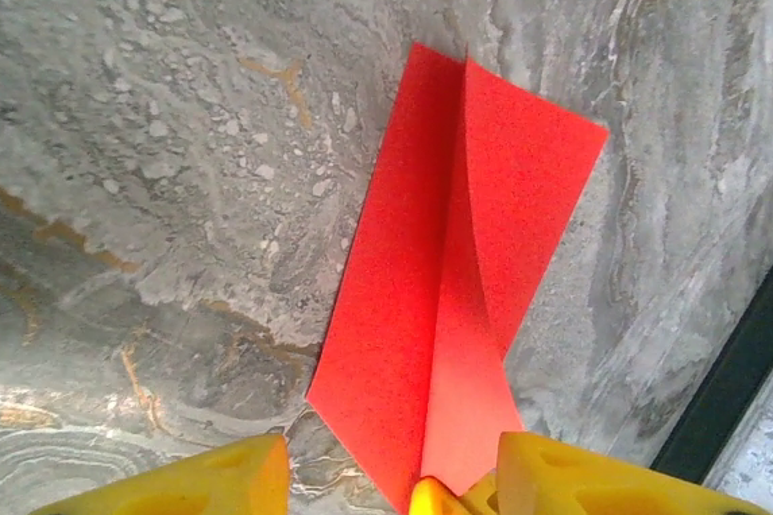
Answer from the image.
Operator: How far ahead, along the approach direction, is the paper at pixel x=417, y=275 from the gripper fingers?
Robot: 76 millimeters
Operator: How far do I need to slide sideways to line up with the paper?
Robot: 8 millimeters right
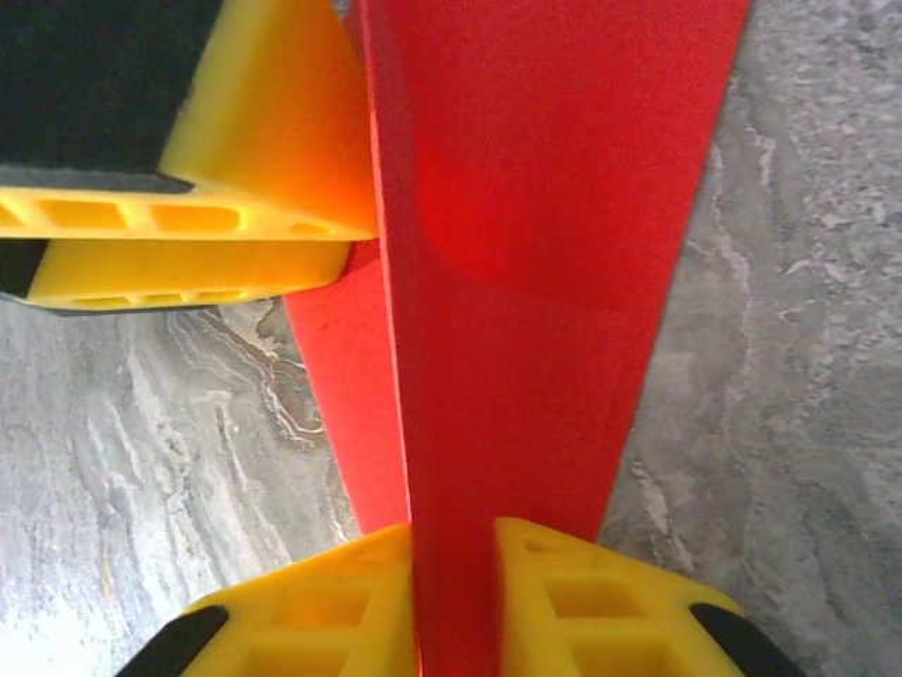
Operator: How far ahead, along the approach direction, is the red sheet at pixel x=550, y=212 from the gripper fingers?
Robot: 31 millimeters
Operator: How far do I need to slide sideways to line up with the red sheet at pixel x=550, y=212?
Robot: 17 millimeters right
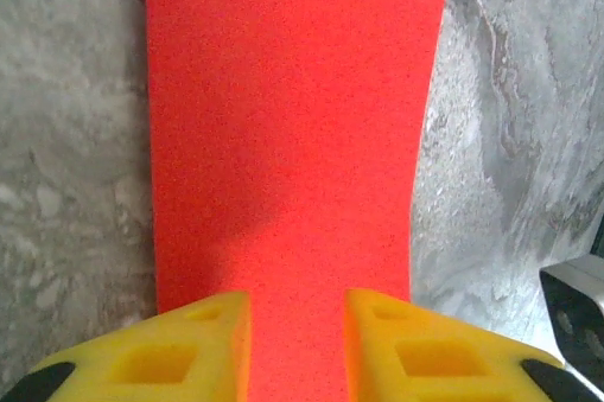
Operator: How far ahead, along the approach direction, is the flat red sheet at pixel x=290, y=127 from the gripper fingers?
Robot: 23 millimeters
